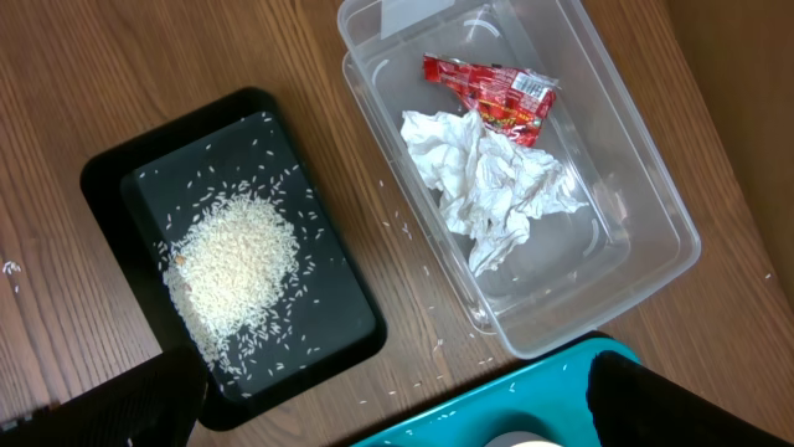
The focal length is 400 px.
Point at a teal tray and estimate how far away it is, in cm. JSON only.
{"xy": [534, 401], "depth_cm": 41.7}
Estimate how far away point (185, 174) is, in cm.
39.2
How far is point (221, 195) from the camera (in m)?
0.40
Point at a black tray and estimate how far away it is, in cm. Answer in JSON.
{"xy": [137, 178], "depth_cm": 38.9}
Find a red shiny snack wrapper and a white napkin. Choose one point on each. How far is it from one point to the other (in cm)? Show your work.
Red shiny snack wrapper: at (511, 94), depth: about 38.7 cm
White napkin: at (500, 179), depth: about 38.3 cm
Difference in the image plane: about 8.3 cm
Depth difference = 38.7 - 38.3 = 0.4 cm
Straight-line distance = sqrt(difference in the image plane^2 + depth difference^2) = sqrt(8.3^2 + 0.4^2) = 8.3 cm
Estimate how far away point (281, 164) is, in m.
0.40
